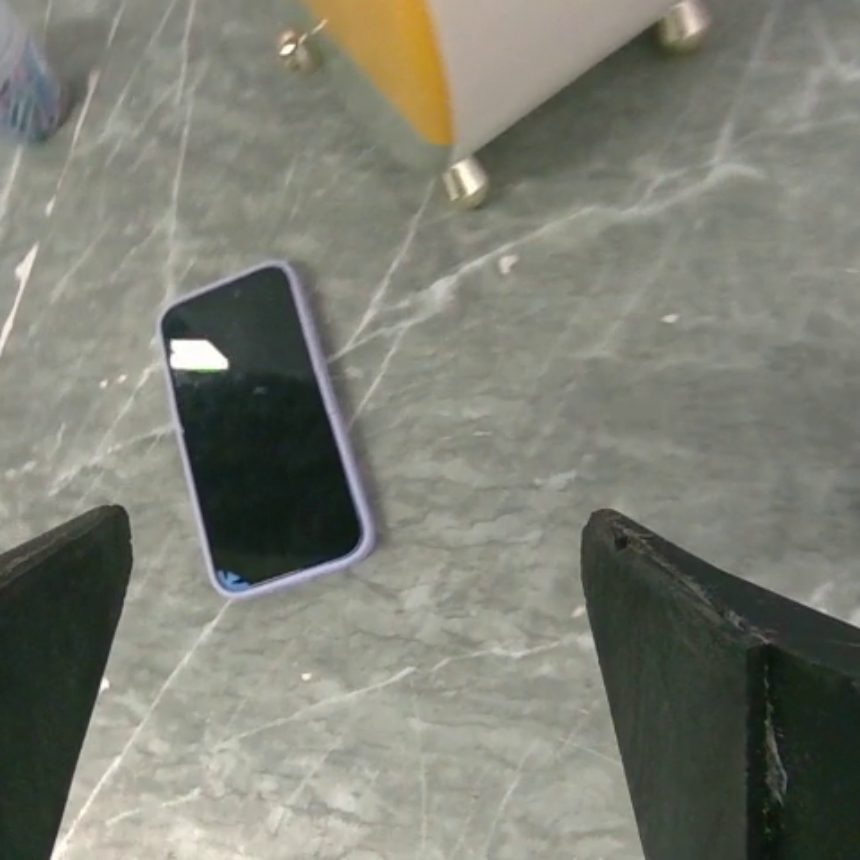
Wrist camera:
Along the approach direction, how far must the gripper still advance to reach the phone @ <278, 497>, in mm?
115mm
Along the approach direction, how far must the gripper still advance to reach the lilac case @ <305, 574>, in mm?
85mm
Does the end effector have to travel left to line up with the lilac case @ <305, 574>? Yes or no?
yes
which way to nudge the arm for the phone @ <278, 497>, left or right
left
